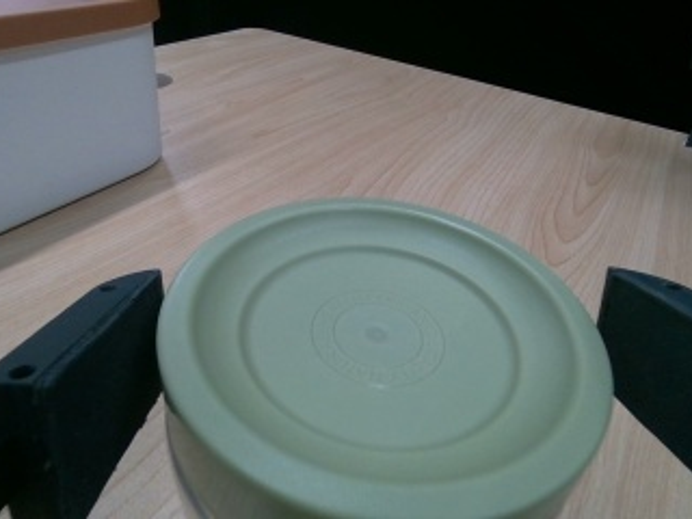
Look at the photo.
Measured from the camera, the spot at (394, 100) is 58.8 centimetres away.
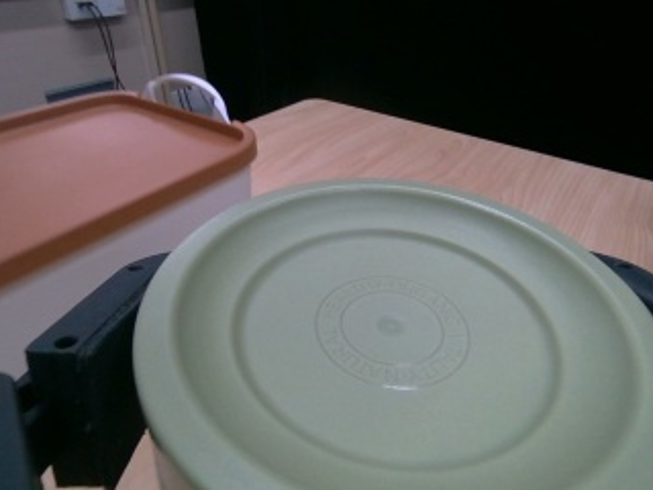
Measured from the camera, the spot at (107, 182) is 27.0 centimetres away.
